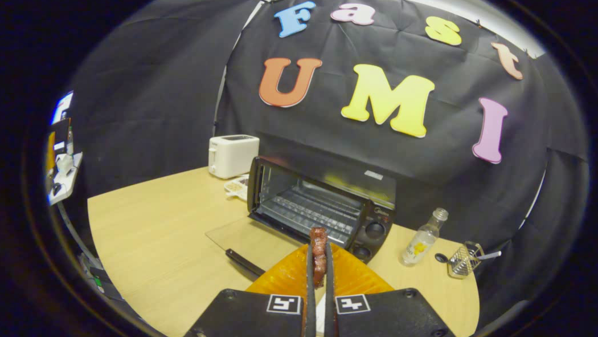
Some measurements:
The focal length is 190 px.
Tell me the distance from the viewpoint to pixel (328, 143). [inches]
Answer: 29.0
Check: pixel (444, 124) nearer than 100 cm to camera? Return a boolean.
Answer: True
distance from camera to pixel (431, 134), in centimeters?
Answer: 54.9
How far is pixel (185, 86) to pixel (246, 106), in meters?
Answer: 0.417
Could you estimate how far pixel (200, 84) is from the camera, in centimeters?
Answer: 82.7
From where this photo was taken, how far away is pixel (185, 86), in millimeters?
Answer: 776
